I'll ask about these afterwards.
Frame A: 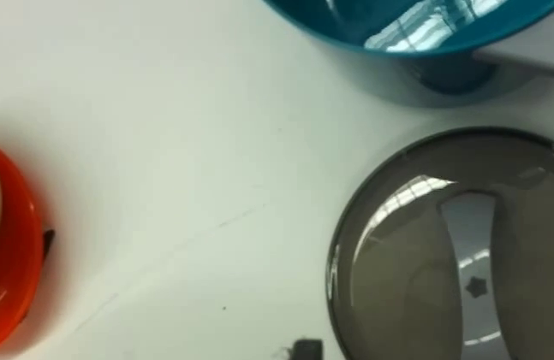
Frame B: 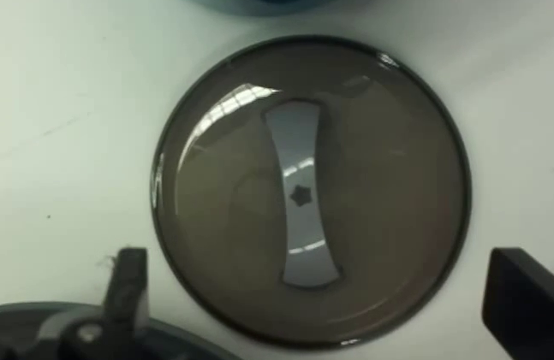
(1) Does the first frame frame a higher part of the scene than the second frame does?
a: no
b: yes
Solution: b: yes
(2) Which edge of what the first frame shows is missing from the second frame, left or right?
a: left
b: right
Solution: a: left
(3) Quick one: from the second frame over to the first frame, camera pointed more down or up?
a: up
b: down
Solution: a: up
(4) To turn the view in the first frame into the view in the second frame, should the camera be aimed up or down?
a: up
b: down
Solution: b: down
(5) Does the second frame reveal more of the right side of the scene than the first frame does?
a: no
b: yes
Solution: b: yes
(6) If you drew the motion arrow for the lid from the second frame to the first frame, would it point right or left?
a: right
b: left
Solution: a: right
